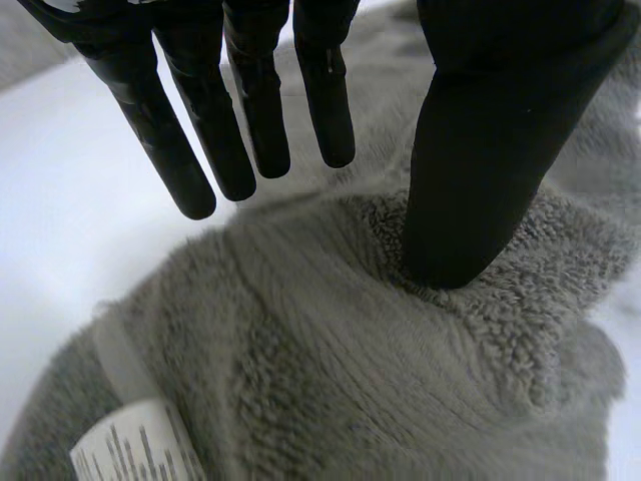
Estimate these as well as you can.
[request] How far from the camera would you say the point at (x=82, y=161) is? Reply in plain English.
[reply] From where the picture was taken, the point at (x=82, y=161) is about 39.9 cm away.
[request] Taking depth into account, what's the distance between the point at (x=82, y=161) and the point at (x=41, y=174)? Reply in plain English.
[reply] As the crow flies, the point at (x=82, y=161) to the point at (x=41, y=174) is 4.1 cm.
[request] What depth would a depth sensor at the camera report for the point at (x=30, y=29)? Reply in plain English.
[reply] Along the camera's viewing axis, the point at (x=30, y=29) is 50.4 cm out.
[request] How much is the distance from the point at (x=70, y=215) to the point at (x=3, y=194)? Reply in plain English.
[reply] Measured in 3D, the distance from the point at (x=70, y=215) to the point at (x=3, y=194) is 9.3 cm.
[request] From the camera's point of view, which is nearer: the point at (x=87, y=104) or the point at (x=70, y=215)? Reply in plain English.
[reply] Looking at the point at (x=87, y=104) and the point at (x=70, y=215), the camera sits closer to the point at (x=70, y=215).
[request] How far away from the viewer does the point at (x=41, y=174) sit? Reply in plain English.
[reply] In this image, the depth of the point at (x=41, y=174) is roughly 39.4 cm.
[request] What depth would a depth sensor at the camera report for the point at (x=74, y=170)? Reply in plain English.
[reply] From the lens, the point at (x=74, y=170) is about 39.1 cm away.
